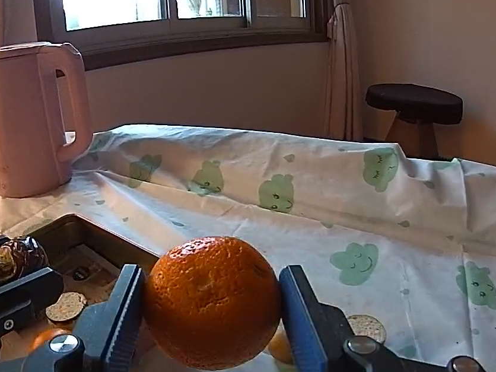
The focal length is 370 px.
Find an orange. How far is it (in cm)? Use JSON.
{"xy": [210, 296], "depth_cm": 10.2}
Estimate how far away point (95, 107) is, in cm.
130.2
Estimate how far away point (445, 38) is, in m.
1.850
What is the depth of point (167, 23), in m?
1.468
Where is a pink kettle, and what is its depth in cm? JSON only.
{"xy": [25, 127], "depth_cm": 46.1}
